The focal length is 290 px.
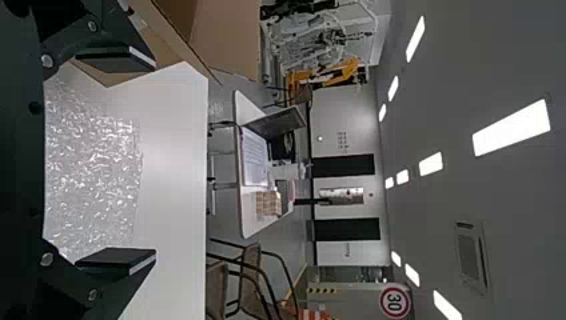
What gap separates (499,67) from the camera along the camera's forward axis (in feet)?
9.268

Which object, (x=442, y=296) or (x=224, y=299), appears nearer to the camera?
(x=224, y=299)

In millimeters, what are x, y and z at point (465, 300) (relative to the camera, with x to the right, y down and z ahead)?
(2452, 1966, 3966)

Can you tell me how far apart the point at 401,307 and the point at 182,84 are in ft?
15.736

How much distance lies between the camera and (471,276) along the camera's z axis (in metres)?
3.669

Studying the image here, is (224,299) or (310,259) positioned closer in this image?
(224,299)

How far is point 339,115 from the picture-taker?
33.567ft

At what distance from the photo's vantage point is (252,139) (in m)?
1.290

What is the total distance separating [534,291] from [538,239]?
0.492 meters

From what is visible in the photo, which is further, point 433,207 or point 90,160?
point 433,207

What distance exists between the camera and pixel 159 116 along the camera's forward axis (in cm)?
45.9

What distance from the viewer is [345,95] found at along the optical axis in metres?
10.189

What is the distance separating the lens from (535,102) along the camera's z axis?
232.0 centimetres

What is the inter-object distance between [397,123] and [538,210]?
539.3cm

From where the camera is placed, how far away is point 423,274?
591.5cm

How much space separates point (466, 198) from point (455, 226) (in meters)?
0.508

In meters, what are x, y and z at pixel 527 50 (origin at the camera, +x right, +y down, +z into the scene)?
(2.015, -0.914, 2.411)

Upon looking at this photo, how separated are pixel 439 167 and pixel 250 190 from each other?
4.341 metres

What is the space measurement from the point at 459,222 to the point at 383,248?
6.342 m

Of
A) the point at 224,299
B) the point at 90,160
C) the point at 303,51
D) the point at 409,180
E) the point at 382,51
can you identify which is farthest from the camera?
the point at 382,51

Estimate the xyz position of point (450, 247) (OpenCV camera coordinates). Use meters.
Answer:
(2.494, 1.361, 4.407)

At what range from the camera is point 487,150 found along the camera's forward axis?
3.064m

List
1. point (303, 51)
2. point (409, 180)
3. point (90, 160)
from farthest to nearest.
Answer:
point (409, 180) > point (303, 51) > point (90, 160)
